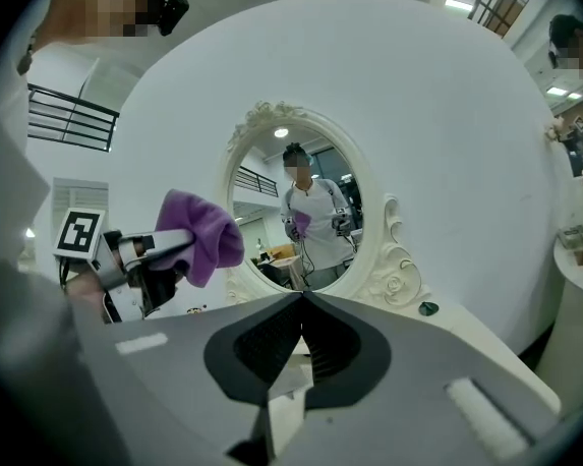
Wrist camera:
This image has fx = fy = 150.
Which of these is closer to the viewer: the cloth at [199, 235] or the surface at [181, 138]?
the cloth at [199, 235]
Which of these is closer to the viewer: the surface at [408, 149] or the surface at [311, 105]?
the surface at [408, 149]
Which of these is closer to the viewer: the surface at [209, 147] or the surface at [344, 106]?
the surface at [344, 106]
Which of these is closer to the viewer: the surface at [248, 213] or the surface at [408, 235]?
the surface at [408, 235]
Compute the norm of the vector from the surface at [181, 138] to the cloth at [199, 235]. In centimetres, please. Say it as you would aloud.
sixty-nine centimetres
